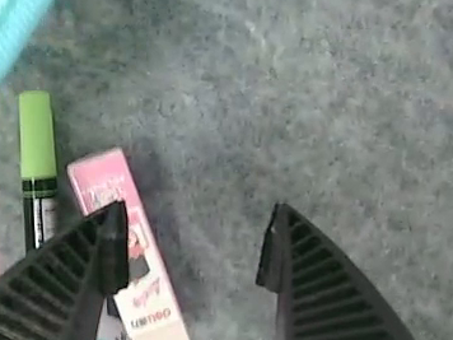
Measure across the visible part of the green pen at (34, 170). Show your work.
Actual size ≈ 1.0 cm
Edges: (20, 171), (56, 170)
Size in pixels = √((56 - 20)² + (171 - 170)²) = 36 px
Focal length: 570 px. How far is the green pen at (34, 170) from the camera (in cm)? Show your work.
Distance = focal length · actual size / size in pixels = 570 · 1.0 / 36 = 15.8 cm
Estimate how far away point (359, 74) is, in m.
0.182
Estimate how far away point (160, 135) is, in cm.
17.8
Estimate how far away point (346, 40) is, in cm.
18.2
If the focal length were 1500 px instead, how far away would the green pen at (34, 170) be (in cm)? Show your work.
Distance = focal length · actual size / size in pixels = 1500 · 1.0 / 36 = 41.7 cm
